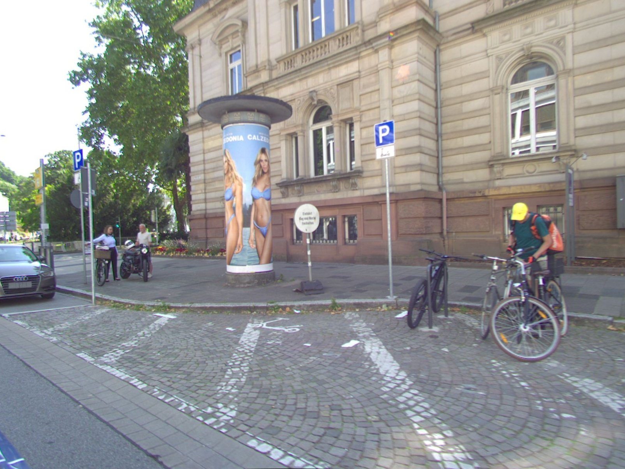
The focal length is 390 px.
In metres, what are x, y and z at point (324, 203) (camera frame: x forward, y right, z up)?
(13.06, 0.39, 1.00)

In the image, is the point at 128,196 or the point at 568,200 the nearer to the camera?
the point at 568,200

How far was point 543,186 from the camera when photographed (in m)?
10.3

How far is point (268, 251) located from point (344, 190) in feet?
13.6

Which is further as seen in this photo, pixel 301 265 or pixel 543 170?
pixel 301 265

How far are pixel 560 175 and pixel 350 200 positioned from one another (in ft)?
18.1

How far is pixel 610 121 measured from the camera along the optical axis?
31.6 ft

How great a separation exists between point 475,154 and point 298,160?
242 inches

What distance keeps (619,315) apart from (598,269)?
3.52m

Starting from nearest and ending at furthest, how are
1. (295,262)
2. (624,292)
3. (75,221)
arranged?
(624,292) < (295,262) < (75,221)

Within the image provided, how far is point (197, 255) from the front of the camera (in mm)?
18157

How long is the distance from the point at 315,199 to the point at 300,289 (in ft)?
17.8

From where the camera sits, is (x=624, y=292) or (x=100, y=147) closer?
(x=624, y=292)

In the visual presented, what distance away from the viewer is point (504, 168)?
433 inches

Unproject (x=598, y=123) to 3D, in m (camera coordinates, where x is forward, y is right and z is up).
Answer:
(9.77, 6.90, 2.61)

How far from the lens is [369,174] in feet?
39.7

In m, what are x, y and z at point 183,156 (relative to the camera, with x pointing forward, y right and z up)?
(21.62, -7.29, 4.25)

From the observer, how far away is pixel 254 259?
9.35 metres

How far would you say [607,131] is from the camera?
9.65m

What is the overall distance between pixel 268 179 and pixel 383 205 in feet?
12.7

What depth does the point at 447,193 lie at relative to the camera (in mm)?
11845

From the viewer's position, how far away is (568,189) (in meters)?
10.1

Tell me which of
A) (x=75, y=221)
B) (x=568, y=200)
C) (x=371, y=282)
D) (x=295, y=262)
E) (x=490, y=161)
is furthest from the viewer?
(x=75, y=221)
